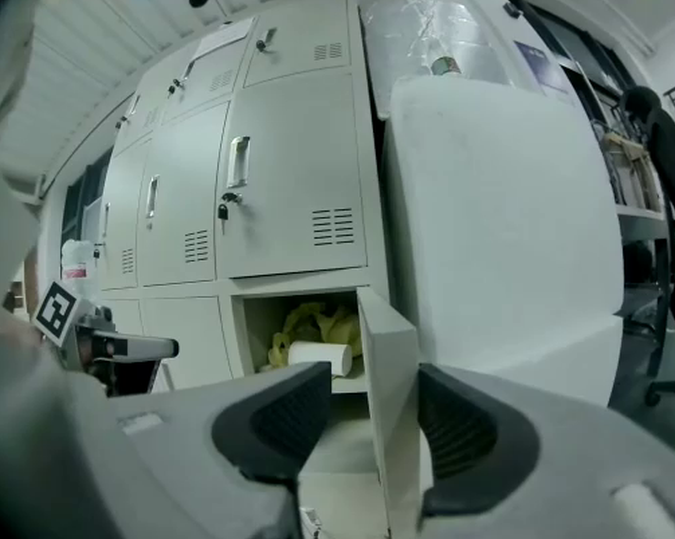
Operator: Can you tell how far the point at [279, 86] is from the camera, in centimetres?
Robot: Estimated at 35.8 centimetres.
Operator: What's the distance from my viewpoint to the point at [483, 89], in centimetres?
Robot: Somewhere near 23.3 centimetres.
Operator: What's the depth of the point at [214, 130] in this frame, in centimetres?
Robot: Estimated at 39.0 centimetres.
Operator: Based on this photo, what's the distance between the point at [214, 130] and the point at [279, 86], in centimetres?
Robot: Just about 18.1 centimetres.
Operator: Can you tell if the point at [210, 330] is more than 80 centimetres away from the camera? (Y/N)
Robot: N
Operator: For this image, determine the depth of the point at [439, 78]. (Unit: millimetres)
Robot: I'd say 248 millimetres.
